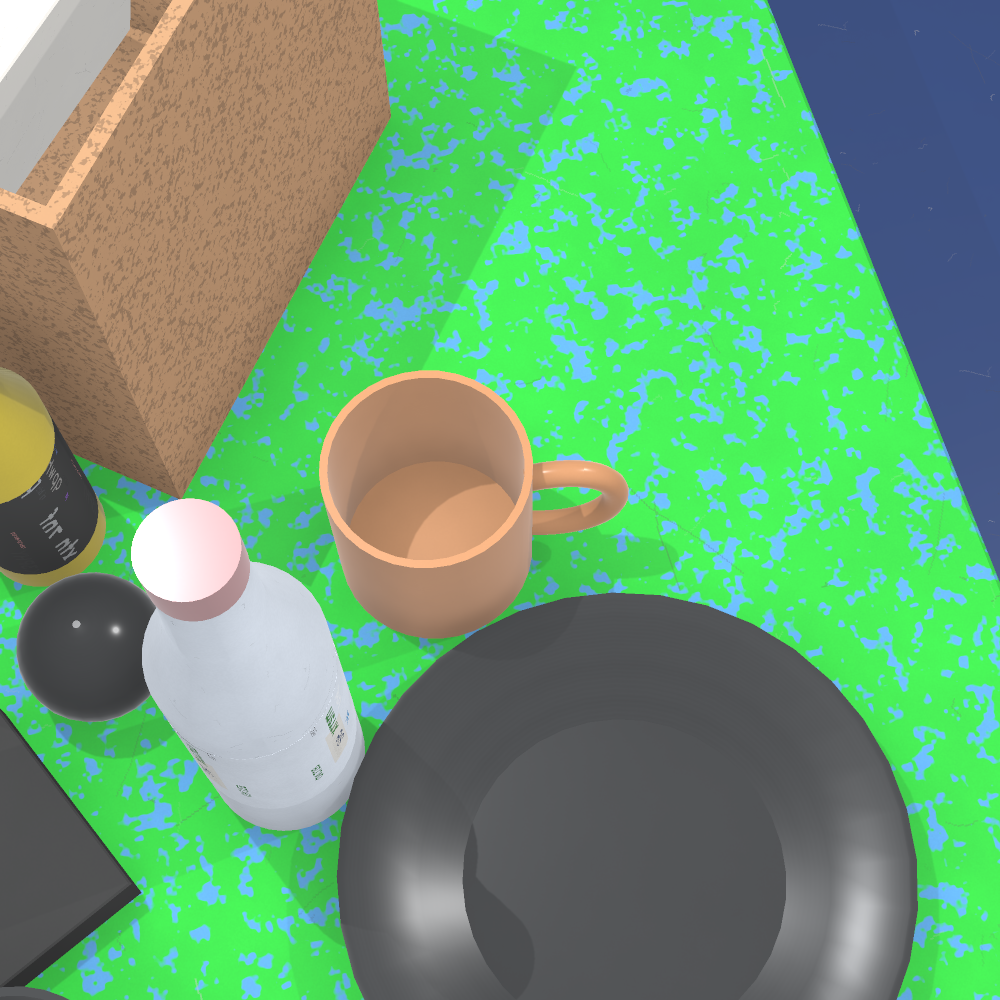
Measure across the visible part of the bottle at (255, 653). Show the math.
Real span ≈ 5.9 cm
Endpoints: (164, 715), (321, 610)
Span in the image = √((321 − 164)² + (715 − 610)²) = 189 px
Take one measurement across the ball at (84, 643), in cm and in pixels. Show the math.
Real span ≈ 5.5 cm
Endpoints: (80, 720), (89, 573)
Span in the image = √((89 − 80)² + (720 − 573)²) = 147 px
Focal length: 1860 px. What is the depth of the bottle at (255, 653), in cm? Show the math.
Depth = focal length × real span ÷ span in the image = 1860 × 5.9 ÷ 189 = 58.1 cm
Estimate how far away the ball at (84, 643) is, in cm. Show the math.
Depth = focal length × real span ÷ span in the image = 1860 × 5.5 ÷ 147 = 69.6 cm
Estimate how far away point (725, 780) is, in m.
0.710
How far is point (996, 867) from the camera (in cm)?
70.0
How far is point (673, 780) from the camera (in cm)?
71.0
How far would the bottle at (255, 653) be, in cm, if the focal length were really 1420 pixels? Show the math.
Depth = focal length × real span ÷ span in the image = 1420 × 5.9 ÷ 189 = 44.3 cm
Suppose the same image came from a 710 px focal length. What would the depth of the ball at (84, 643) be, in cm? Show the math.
Depth = focal length × real span ÷ span in the image = 710 × 5.5 ÷ 147 = 26.6 cm
